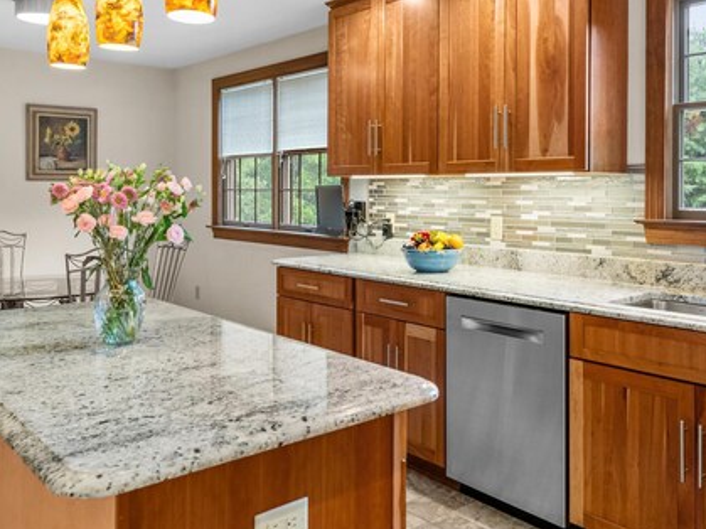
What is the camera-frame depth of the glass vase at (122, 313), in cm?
181.4
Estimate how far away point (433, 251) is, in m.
3.334
